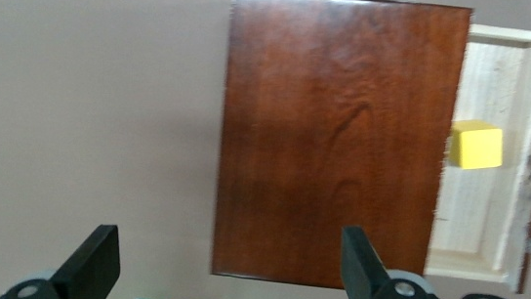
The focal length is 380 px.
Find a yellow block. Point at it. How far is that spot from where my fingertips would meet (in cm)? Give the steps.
Where the fingertips would meet: pixel (231, 238), depth ≈ 16.4 cm
Yellow block: pixel (476, 139), depth ≈ 45.9 cm
Forward = object depth - fingertip depth = 45.9 - 16.4 = 29.5 cm
Right of the fingertips ≈ 28.1 cm
Down from the fingertips ≈ -0.8 cm
Distance = sqrt(forward^2 + right^2 + down^2) = sqrt(29.5^2 + 28.1^2 + (-0.8)^2) = 40.7 cm
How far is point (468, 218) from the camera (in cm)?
52.7
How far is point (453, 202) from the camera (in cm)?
52.3
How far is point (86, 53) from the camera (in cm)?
63.5
